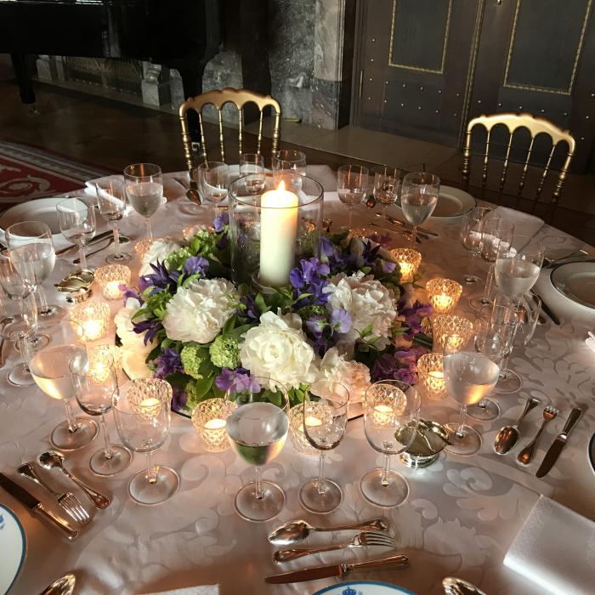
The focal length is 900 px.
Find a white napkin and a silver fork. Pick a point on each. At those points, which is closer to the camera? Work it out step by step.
White napkin: pixel (520, 220), depth ≈ 202.9 cm
Silver fork: pixel (353, 543), depth ≈ 122.0 cm
Compare the depths: 122.0 < 202.9
Closer to the camera: silver fork
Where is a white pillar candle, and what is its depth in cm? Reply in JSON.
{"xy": [277, 235], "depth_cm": 151.1}
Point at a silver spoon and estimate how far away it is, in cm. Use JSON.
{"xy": [307, 529], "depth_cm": 123.3}
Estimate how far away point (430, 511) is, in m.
1.274
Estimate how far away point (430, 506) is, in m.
1.281
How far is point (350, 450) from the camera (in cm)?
136.8
